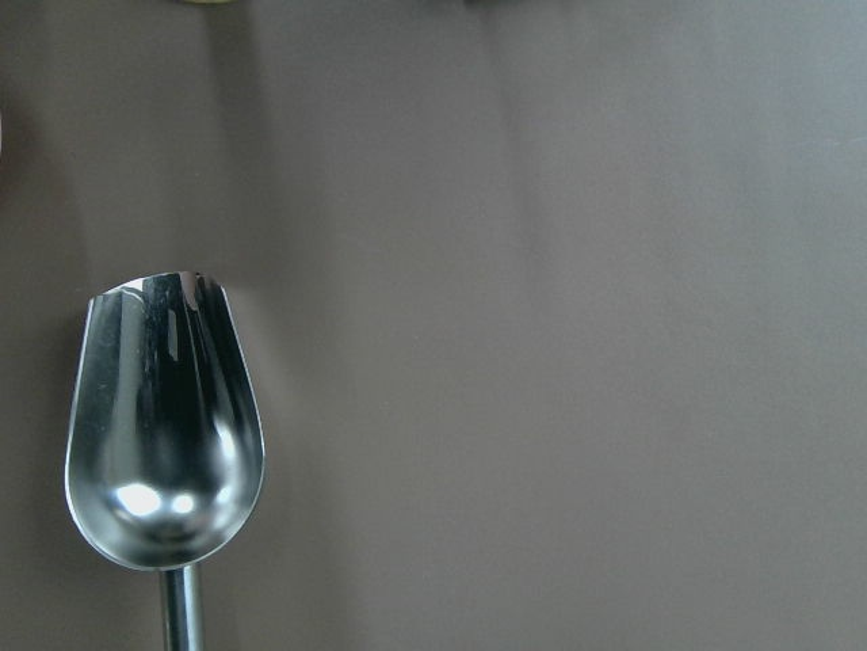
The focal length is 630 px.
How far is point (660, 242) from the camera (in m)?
0.35
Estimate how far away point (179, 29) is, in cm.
34.0
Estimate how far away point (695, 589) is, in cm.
35.7
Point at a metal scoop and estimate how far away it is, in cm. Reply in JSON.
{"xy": [164, 450], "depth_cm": 32.0}
